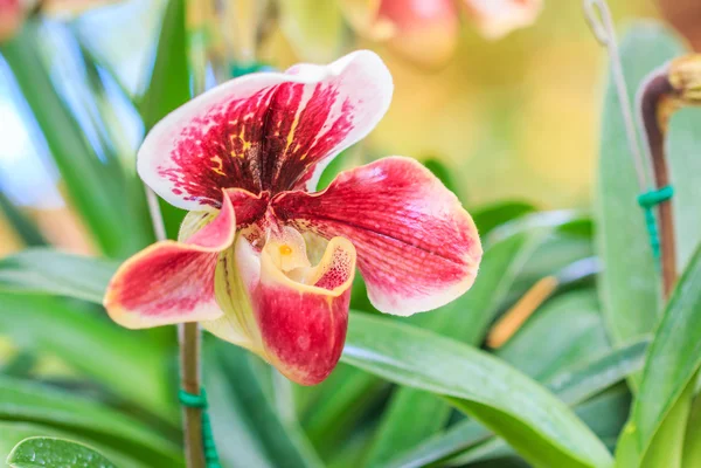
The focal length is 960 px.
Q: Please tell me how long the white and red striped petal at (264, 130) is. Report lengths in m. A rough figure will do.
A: 0.07 metres
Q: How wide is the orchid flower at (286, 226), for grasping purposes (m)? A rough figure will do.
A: 0.09 metres
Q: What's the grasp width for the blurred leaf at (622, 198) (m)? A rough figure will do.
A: 0.04 metres
